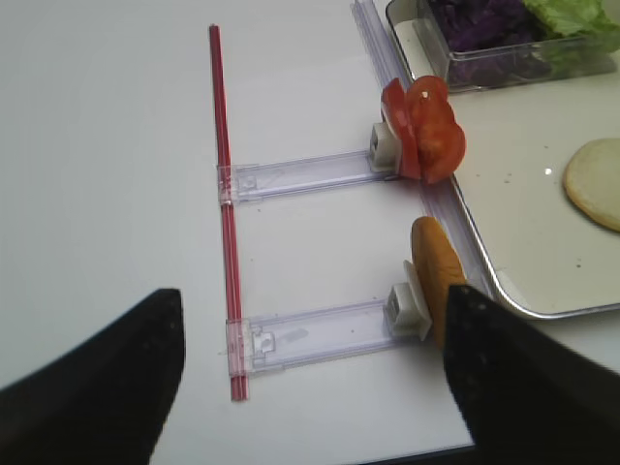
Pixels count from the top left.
Query: Which of point (530, 109) and point (46, 433) is the camera farther from?
Result: point (530, 109)
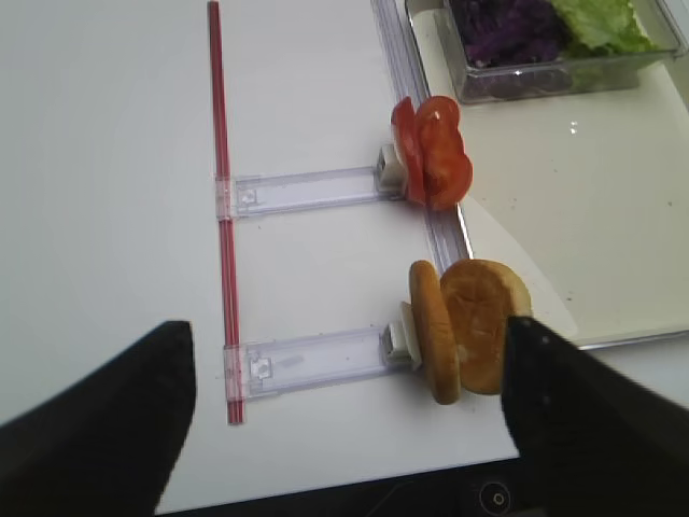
Query: Which of point (142, 64) and point (641, 378) is the camera farther from?
Result: point (142, 64)
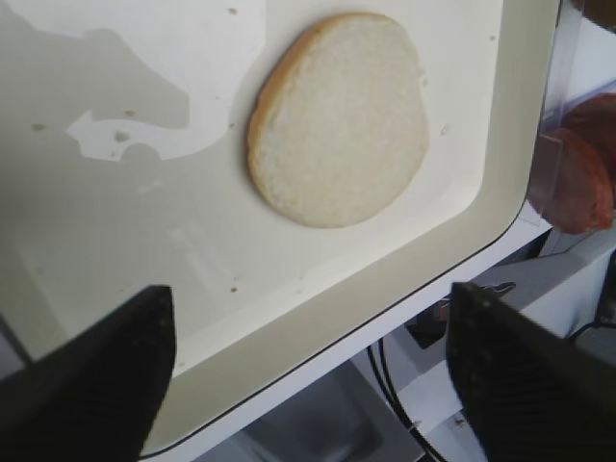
Query: Which of point (148, 269) and point (377, 379) is the camera farther from?
Result: point (377, 379)
